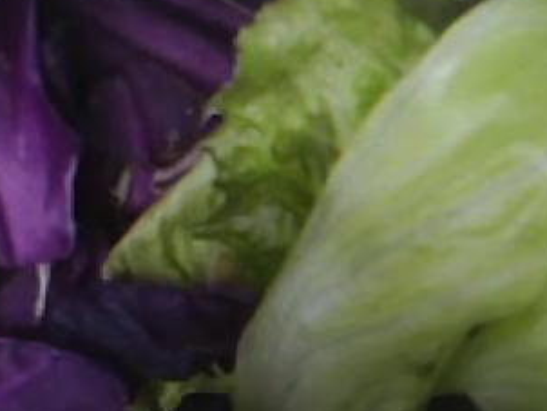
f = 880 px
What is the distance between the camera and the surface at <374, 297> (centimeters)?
10.6 centimeters.
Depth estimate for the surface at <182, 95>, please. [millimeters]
135 millimeters.
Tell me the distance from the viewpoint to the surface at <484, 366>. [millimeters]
108 millimeters.
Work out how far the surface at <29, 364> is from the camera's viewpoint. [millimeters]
133 millimeters.
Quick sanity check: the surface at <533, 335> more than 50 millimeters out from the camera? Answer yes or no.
Yes.
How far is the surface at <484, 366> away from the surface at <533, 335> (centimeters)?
0.7 centimeters.
